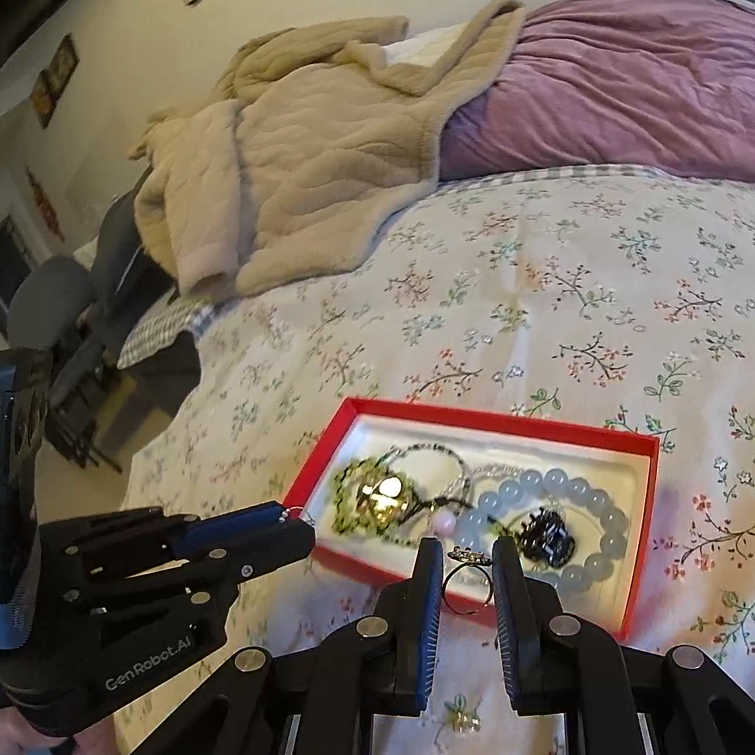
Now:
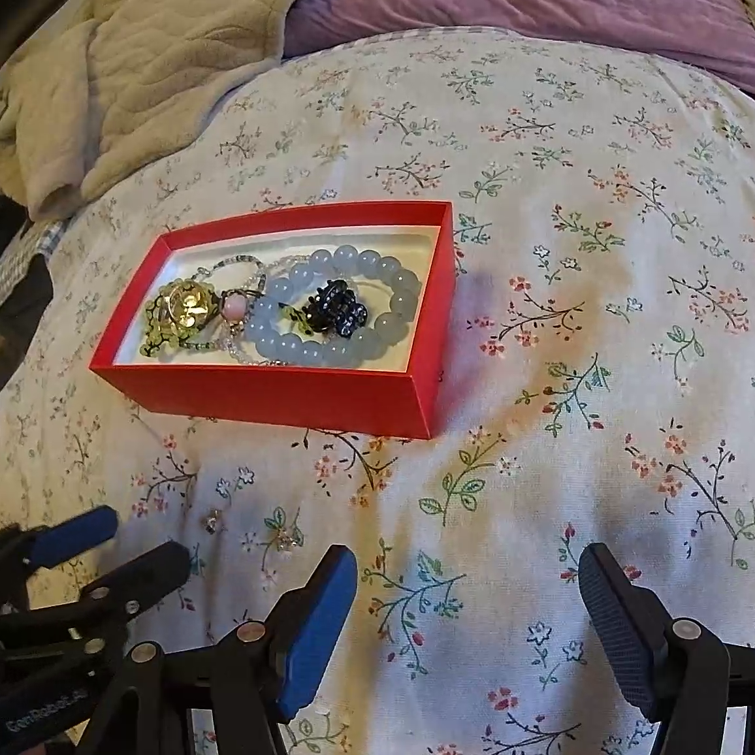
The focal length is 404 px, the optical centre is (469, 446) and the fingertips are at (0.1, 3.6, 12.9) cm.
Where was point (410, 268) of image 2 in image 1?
[620, 505]
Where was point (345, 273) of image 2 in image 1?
[554, 496]
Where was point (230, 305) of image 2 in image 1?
[440, 522]
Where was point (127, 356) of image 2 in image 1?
[311, 518]
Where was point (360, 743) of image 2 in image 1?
out of view
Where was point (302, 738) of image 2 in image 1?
out of view
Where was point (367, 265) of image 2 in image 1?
[577, 494]
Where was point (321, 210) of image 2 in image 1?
[527, 421]
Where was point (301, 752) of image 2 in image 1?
out of view
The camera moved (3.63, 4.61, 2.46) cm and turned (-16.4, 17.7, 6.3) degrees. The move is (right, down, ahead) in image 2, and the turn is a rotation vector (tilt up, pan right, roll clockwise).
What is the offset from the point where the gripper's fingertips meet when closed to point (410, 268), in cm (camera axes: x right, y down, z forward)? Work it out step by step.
In image 1: (620, 505)
Lens distortion: too large to triangulate
Depth by eye ~ 16.4 cm
Right of the camera ~ -2.6 cm
Down from the camera ~ -7.9 cm
From the fingertips = (right, down, depth) - fingertips = (-2.6, -7.9, 16.4) - (0.1, 3.6, 12.9) = (-2.7, -11.5, 3.5) cm
Is that point where the fingertips would close? no
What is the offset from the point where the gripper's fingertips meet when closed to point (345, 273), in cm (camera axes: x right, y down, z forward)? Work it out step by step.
In image 1: (554, 496)
Lens distortion: too large to triangulate
Depth by eye ~ 16.1 cm
Right of the camera ~ -5.5 cm
Down from the camera ~ -7.6 cm
From the fingertips = (right, down, depth) - fingertips = (-5.5, -7.6, 16.1) - (0.1, 3.6, 12.9) = (-5.6, -11.2, 3.2) cm
Is that point where the fingertips would close? no
